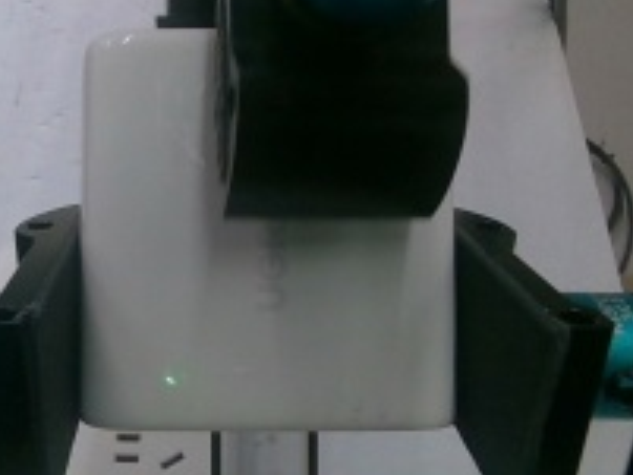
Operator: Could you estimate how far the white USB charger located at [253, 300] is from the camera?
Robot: 9.3 cm.
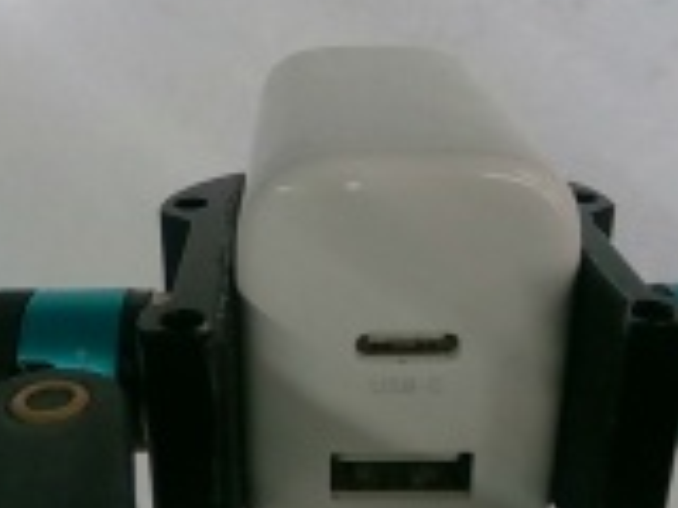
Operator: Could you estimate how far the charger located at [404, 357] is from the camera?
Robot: 9.3 cm.
